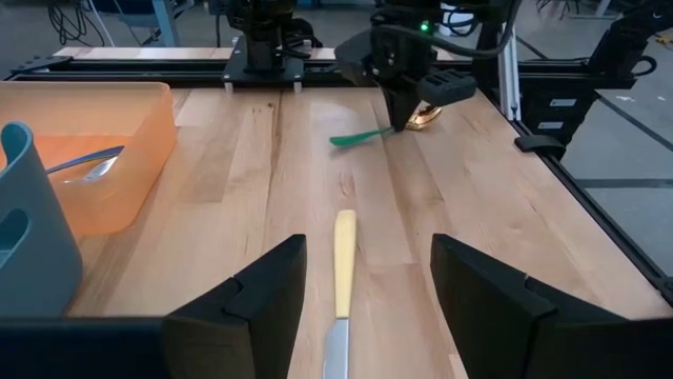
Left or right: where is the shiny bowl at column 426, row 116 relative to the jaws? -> Right.
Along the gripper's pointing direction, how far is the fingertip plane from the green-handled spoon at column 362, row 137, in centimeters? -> Approx. 33.5 centimeters.
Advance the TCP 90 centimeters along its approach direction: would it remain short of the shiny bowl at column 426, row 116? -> No.
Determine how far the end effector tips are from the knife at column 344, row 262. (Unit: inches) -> Approx. 7.2 inches.
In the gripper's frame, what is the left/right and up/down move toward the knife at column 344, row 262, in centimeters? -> 0.6 centimeters left, 9.8 centimeters down.
